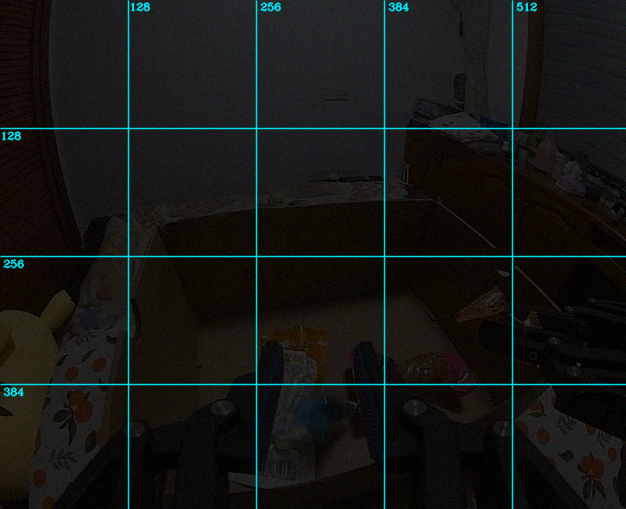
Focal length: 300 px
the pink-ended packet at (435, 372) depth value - 23.7 cm.
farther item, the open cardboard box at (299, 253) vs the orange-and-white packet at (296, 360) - The open cardboard box.
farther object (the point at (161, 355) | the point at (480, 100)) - The point at (480, 100).
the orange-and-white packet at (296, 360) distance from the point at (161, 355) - 12.2 cm.
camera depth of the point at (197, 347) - 29.3 cm.
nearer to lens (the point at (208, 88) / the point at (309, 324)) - The point at (309, 324).
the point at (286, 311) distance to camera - 34.5 cm.
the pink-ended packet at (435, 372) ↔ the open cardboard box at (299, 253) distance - 18.2 cm.
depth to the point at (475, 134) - 153.0 cm.
